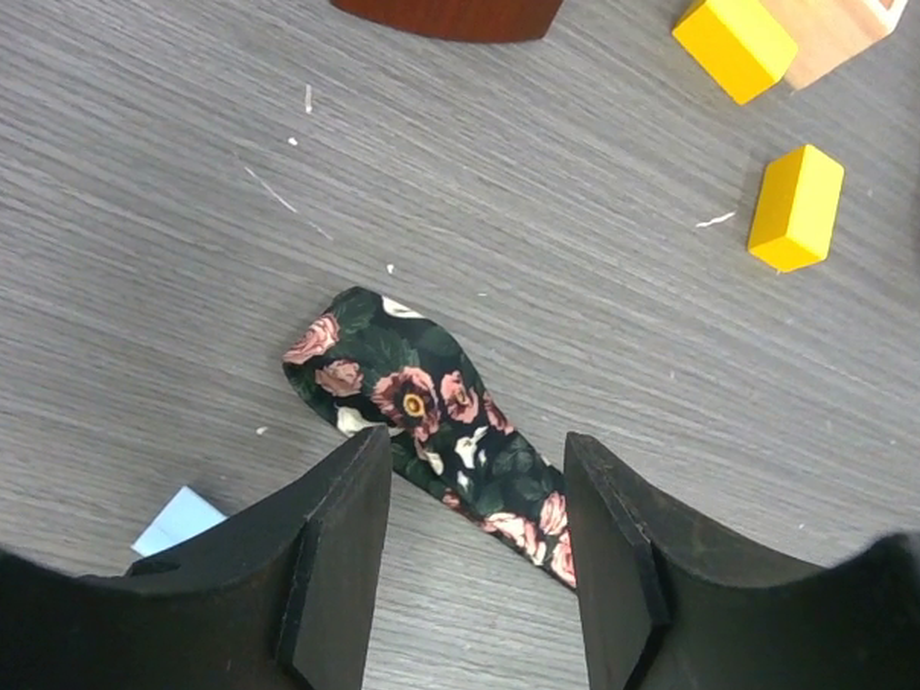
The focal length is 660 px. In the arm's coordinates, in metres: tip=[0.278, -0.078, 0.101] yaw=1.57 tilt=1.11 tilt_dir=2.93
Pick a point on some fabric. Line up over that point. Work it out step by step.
Fabric: pixel (380, 369)
Going straight down, the gripper lands at: (373, 464)
Error right in the picture: about -0.009 m
Error up in the picture: about 0.026 m
Picture right, in the arm's axes = (cos(yaw), sin(yaw)) = (cos(1.57), sin(1.57)) = (0.001, 1.000)
Picture up, in the arm's axes = (-sin(yaw), cos(yaw)) = (-1.000, 0.001)
Move = error right * picture right + error up * picture up = -0.009 * (0.001, 1.000) + 0.026 * (-1.000, 0.001) = (-0.026, -0.009) m
New position = tip + move = (0.278, -0.078) + (-0.026, -0.009) = (0.252, -0.087) m
Length of the move = sqrt((-0.026)^2 + (-0.009)^2) = 0.028 m
Lined up already (within 0.02 m)? 0.028 >= 0.02, so no
